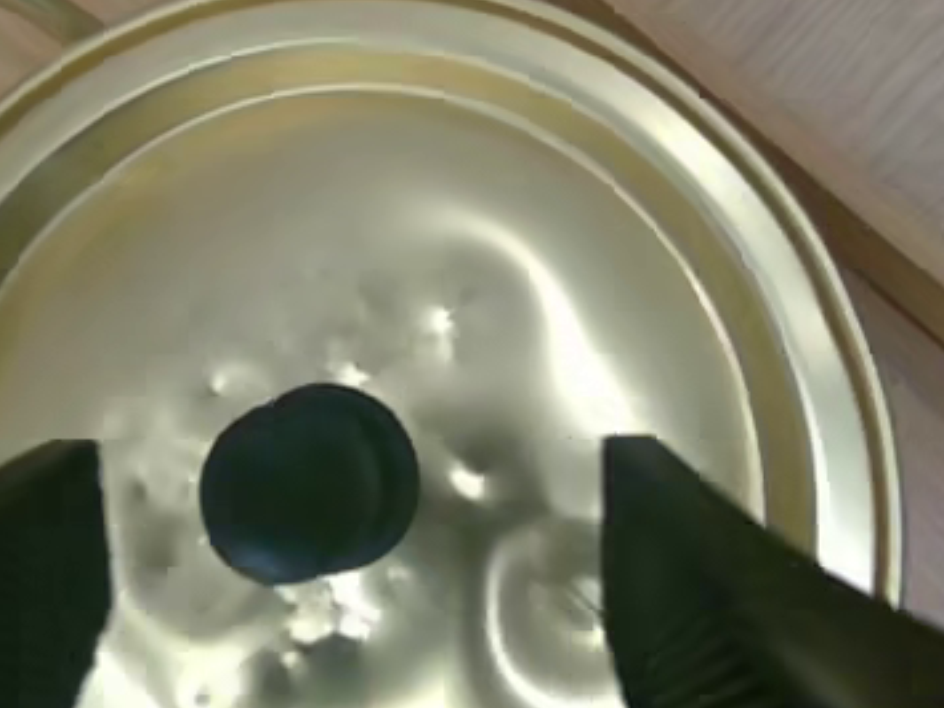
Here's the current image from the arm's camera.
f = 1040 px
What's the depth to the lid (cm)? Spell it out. Seventeen centimetres
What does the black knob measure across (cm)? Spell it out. Three centimetres
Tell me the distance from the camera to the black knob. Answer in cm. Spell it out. Thirteen centimetres
